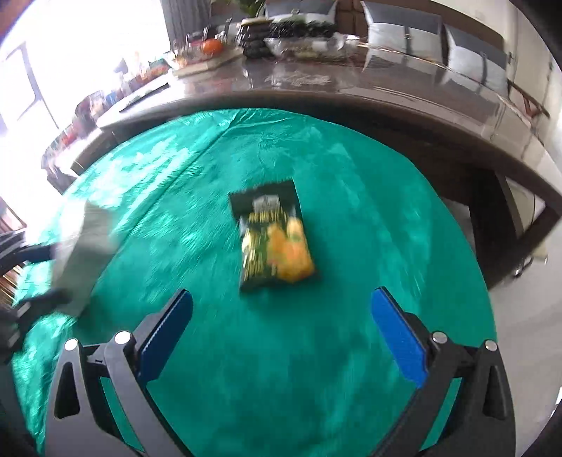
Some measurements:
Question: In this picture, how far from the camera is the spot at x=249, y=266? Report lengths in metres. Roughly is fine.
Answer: 0.14

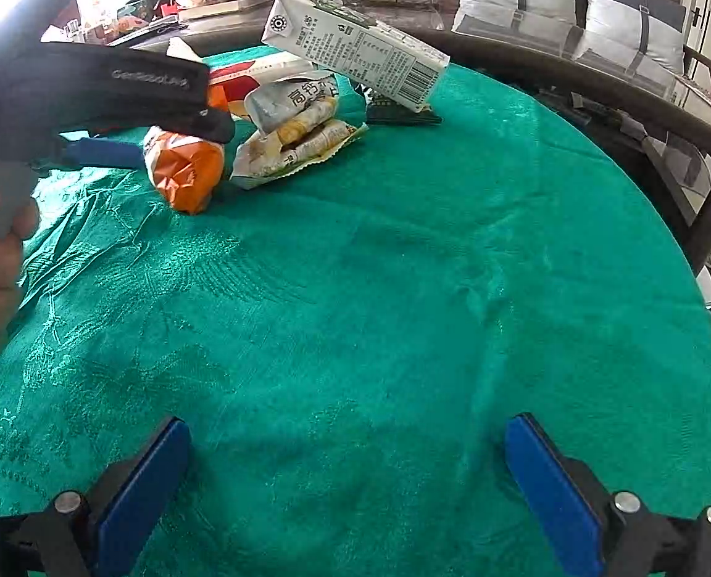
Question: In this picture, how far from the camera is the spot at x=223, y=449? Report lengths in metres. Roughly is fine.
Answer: 0.10

